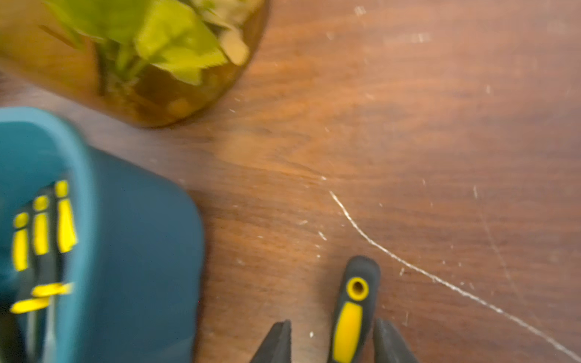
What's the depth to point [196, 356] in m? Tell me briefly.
Approximately 0.13 m.
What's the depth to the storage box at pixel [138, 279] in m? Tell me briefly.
Roughly 0.10 m.
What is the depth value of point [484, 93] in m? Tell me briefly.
It's roughly 0.12 m from the lens.
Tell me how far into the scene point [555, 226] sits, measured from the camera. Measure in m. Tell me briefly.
Point [555, 226] sits about 0.09 m away.
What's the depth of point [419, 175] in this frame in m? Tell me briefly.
Close to 0.12 m.
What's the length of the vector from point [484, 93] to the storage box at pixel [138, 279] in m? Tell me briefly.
It comes to 0.17 m.
